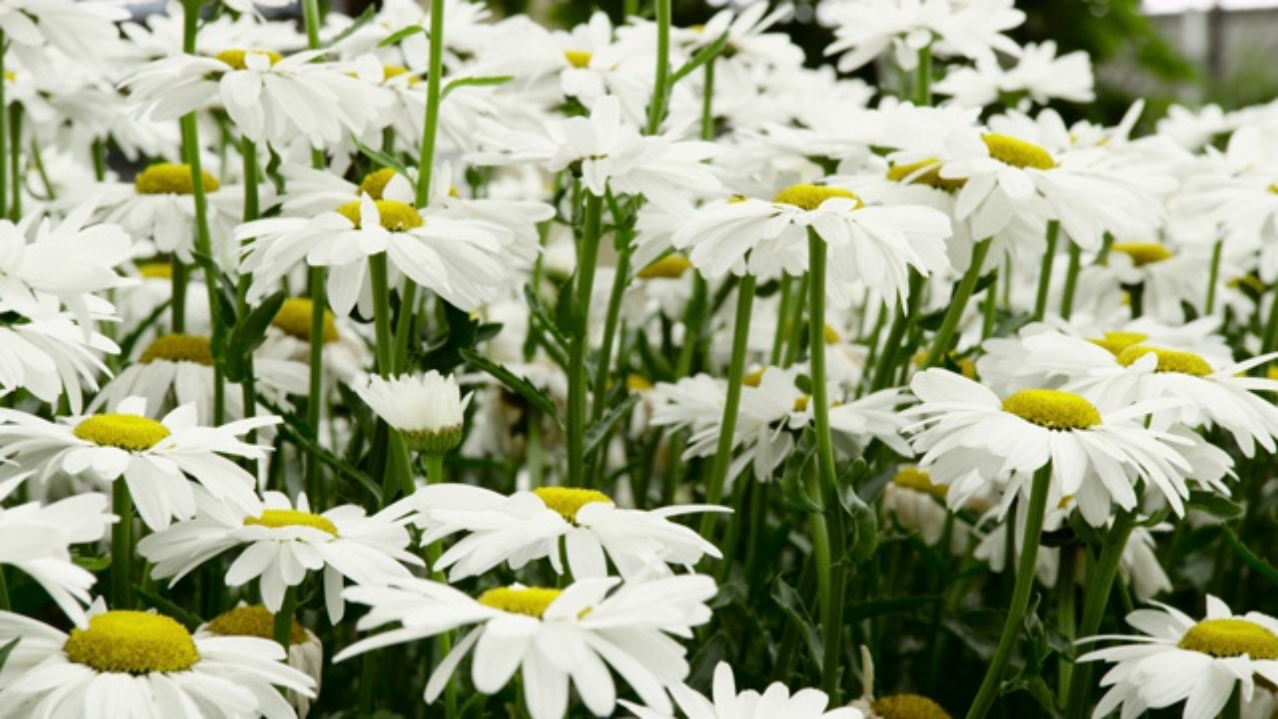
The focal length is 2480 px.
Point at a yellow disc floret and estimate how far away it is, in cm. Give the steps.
Position in the image: (132, 644)
Opposite edges: (66, 642), (194, 646)
Size in pixels = √((194 − 66)² + (646 − 642)²) = 128 px
Actual size ≈ 2.9 cm
Distance from the camera = focal length × actual size ÷ size in pixels = 2480 × 2.9 ÷ 128 = 56.2 cm
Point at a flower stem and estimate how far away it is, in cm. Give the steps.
Position in the image: (582, 340)
Opposite edges: (572, 486), (592, 192)
Size in pixels = √((592 − 572)² + (486 − 192)²) = 295 px
Actual size ≈ 8.5 cm
Distance from the camera = focal length × actual size ÷ size in pixels = 2480 × 8.5 ÷ 295 = 71.5 cm
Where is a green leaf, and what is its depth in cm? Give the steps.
Position in the image: (514, 384)
Opposite edges: (462, 350), (562, 418)
Size in pixels = √((562 − 462)² + (418 − 350)²) = 121 px
Actual size ≈ 3.4 cm
Distance from the camera = focal length × actual size ÷ size in pixels = 2480 × 3.4 ÷ 121 = 69.7 cm
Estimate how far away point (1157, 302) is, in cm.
95.2
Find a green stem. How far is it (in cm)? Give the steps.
Position in the image: (827, 480)
Opposite edges: (811, 228), (835, 704)
Size in pixels = √((835 − 811)² + (704 − 228)²) = 477 px
Actual size ≈ 13.1 cm
Distance from the camera = focal length × actual size ÷ size in pixels = 2480 × 13.1 ÷ 477 = 68.1 cm
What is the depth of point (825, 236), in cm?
66.4
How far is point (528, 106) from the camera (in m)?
0.880
